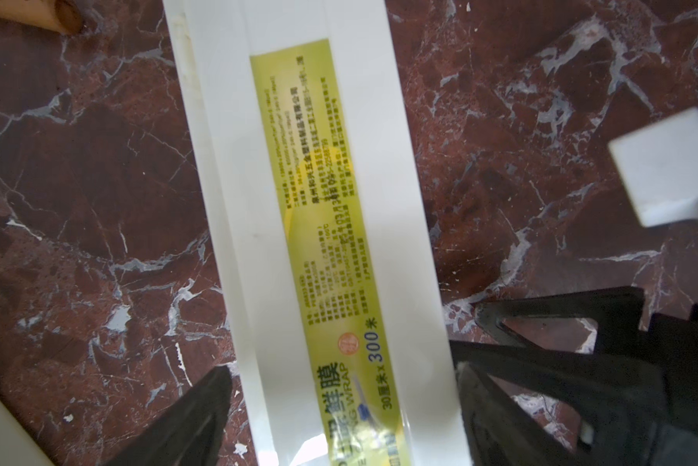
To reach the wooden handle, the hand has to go left.
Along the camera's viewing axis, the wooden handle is 168 mm out.
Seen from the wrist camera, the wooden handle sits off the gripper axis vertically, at 128 mm up.
